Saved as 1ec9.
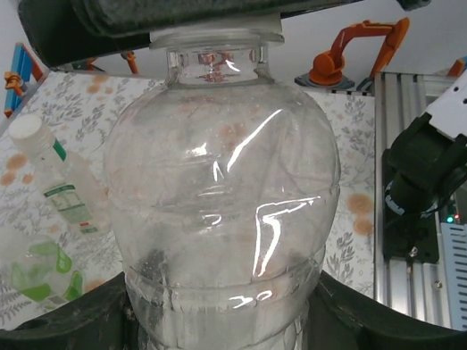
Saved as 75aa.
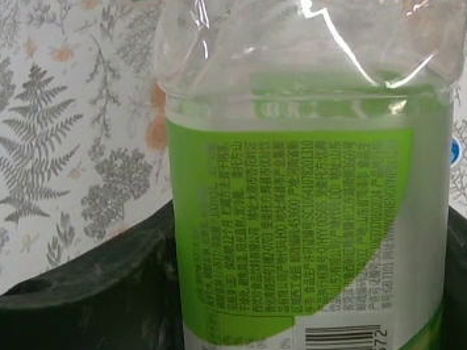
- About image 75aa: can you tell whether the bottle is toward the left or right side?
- right
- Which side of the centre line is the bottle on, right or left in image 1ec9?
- left
